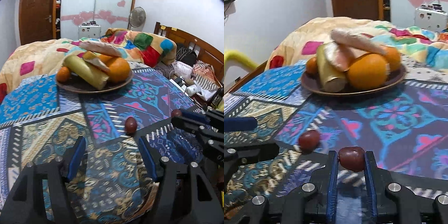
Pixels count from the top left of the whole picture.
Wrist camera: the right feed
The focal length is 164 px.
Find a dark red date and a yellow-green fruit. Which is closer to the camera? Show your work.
Dark red date: at (350, 158), depth ≈ 11.4 cm
Yellow-green fruit: at (329, 71), depth ≈ 22.5 cm
Depths: 11.4 < 22.5
Closer to the camera: dark red date
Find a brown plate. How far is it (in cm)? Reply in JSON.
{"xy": [395, 79], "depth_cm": 25.1}
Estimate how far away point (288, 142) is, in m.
0.183
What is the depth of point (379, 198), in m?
0.072
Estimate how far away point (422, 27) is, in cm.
136.2
